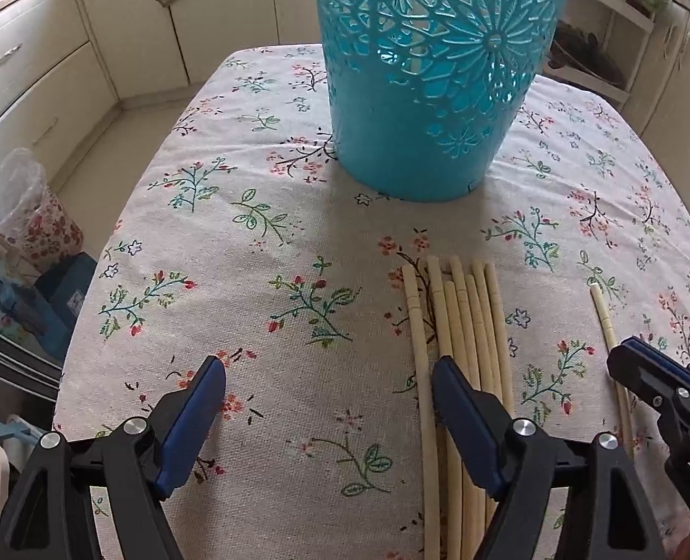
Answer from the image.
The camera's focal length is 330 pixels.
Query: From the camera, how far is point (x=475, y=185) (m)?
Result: 0.175 metres
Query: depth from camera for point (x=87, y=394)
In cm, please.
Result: 10.9 centimetres
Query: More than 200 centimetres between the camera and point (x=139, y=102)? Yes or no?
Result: No
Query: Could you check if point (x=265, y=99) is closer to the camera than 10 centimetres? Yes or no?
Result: No
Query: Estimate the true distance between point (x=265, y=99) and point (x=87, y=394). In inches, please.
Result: 9.4 inches
